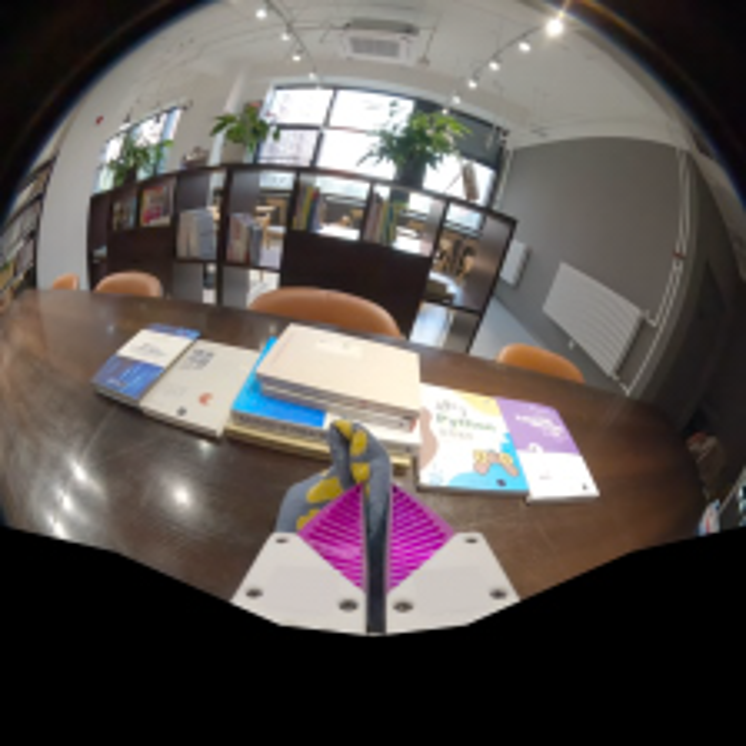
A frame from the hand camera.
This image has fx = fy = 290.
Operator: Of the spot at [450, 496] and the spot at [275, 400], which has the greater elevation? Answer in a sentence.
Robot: Of the spot at [450, 496] and the spot at [275, 400], the spot at [275, 400] is higher.
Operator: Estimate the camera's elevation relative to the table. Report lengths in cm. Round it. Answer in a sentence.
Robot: The lens's height over the table is 32 cm.
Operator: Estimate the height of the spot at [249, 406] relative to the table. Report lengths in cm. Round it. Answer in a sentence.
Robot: The spot at [249, 406] is 5 cm above the table.
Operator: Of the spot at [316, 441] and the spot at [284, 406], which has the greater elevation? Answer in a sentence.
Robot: The one that's higher is the spot at [284, 406].
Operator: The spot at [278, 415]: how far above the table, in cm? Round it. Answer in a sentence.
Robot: Measured up from the table, the spot at [278, 415] is at 5 cm.
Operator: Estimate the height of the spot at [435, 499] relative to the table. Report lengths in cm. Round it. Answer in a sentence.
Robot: Relative to the table, the height of the spot at [435, 499] is 0 cm.
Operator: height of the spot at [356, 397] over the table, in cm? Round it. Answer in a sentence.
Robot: The spot at [356, 397] is 9 cm above the table.
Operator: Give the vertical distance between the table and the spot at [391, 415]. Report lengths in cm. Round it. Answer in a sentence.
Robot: Measured up from the table, the spot at [391, 415] is at 7 cm.
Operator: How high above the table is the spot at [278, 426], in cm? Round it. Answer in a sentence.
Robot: Measured up from the table, the spot at [278, 426] is at 4 cm.
